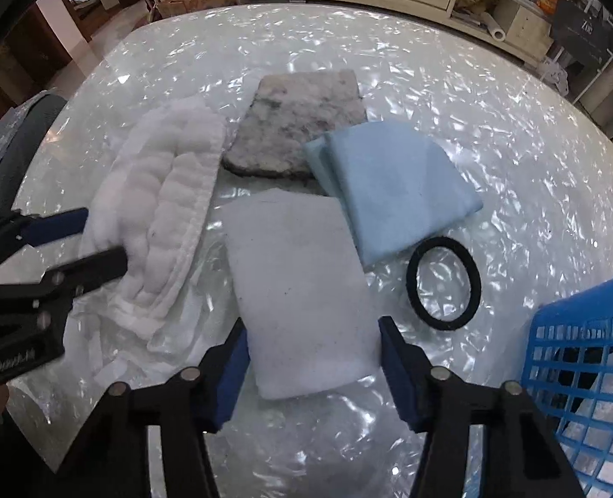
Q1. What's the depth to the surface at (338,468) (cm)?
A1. Roughly 9.2 centimeters

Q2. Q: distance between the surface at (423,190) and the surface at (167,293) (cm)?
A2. Roughly 14.1 centimeters

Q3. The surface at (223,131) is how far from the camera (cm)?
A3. Roughly 14.4 centimeters

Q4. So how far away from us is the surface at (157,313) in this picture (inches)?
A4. Roughly 4.6 inches

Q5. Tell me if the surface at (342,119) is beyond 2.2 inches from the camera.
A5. Yes

